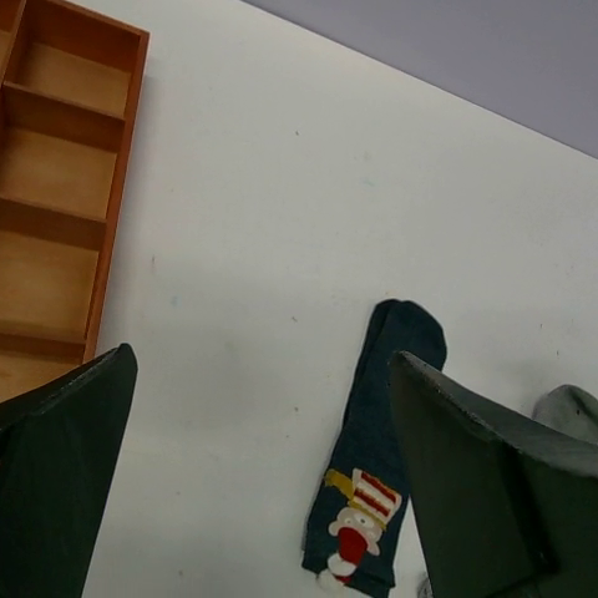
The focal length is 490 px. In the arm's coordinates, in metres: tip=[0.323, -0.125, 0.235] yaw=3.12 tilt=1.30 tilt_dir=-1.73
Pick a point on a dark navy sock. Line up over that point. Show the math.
Dark navy sock: at (358, 511)
Spot straight below the gripper: (127, 434)
Offset right in the image: about 0.182 m
Offset up in the image: about -0.048 m
Image right, in the arm's axes = (cos(yaw), sin(yaw)) = (cos(3.12), sin(3.12)) = (-1.000, 0.022)
Image up, in the arm's axes = (-sin(yaw), cos(yaw)) = (-0.022, -1.000)
Move = offset right * image right + offset up * image up = 0.182 * (-1.000, 0.022) + (-0.048) * (-0.022, -1.000) = (-0.181, 0.052) m
Target = tip + move = (0.323, -0.125) + (-0.181, 0.052) = (0.142, -0.073) m
Length of the move = sqrt((-0.181)^2 + 0.052^2) = 0.188 m
Lined up to begin with (within 0.02 m)? 0.188 >= 0.02, so no
